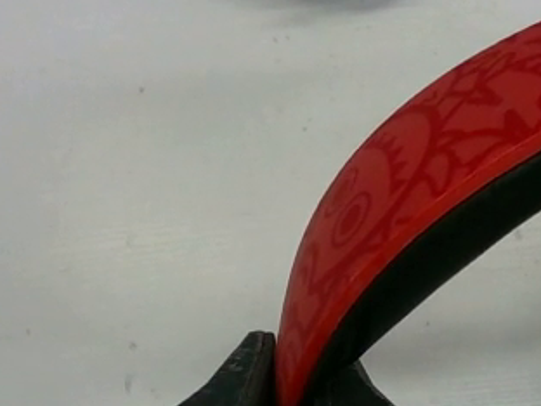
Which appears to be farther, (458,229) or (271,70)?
(271,70)

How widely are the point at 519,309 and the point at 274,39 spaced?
0.222m

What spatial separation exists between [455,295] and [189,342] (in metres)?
0.160

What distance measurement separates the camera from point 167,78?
0.426 metres

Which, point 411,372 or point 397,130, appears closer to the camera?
point 397,130

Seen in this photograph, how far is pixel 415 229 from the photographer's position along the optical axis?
89 mm

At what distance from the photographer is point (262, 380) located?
11.1cm

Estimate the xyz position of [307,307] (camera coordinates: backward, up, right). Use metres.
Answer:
(-0.105, -0.016, 0.006)

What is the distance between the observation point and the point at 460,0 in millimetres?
428

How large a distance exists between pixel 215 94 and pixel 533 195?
34.5 cm

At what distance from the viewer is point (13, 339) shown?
403mm

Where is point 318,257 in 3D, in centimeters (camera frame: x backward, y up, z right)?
(-10.7, -0.9, 0.8)

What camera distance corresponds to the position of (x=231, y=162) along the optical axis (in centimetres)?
41.6

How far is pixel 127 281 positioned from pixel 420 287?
0.323 meters

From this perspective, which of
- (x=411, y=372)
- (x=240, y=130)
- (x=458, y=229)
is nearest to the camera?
(x=458, y=229)

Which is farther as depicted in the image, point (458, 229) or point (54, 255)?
point (54, 255)

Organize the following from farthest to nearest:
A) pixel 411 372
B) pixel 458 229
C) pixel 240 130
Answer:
pixel 240 130 → pixel 411 372 → pixel 458 229

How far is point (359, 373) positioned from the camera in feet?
0.365

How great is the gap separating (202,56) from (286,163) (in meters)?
0.084

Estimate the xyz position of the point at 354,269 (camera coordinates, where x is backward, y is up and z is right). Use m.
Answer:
(-0.094, -0.009, 0.012)

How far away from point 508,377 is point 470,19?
22.1cm

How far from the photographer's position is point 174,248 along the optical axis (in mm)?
408

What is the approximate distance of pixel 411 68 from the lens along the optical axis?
422 millimetres
